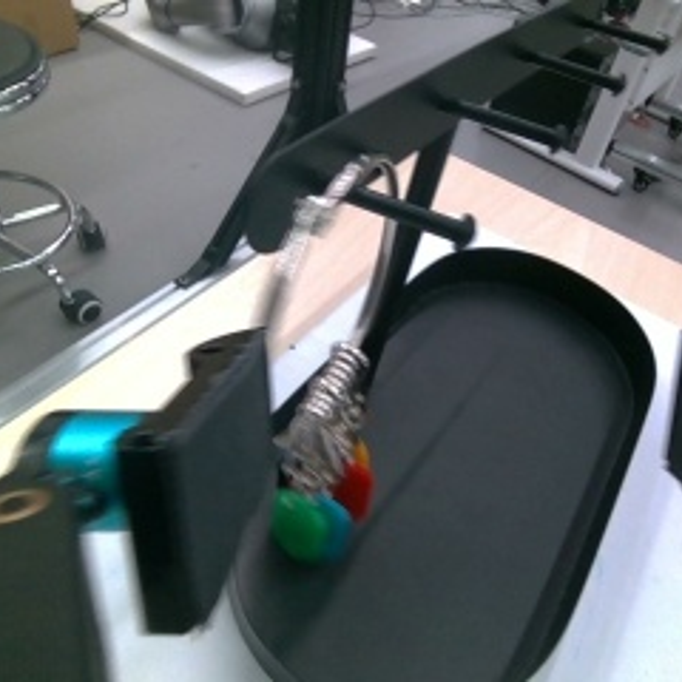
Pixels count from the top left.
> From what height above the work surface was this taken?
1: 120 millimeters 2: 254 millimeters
2
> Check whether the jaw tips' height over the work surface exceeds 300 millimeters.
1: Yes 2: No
2
